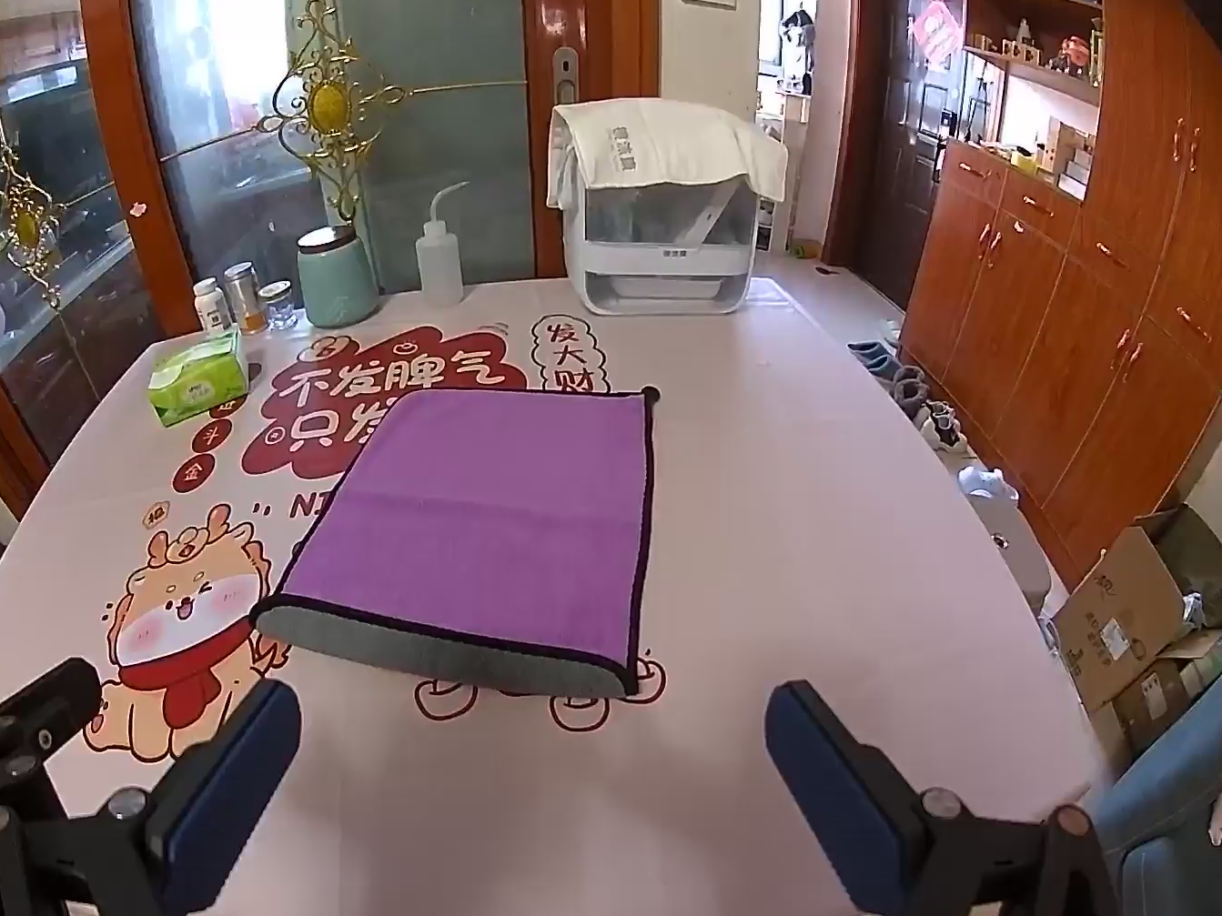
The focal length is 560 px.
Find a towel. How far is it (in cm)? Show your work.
Position in the image: (495, 524)
Endpoints: (314, 521), (649, 545)
Apparent size = sqrt((649 - 314)**2 + (545 - 521)**2) = 336 px
Actual size ~ 30.0 cm
Distance from the camera = focal length * actual size / apparent size = 560 * 30.0 / 336 = 50.0 cm
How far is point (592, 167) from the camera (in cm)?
55.2
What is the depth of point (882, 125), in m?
2.10
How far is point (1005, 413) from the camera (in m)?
1.41
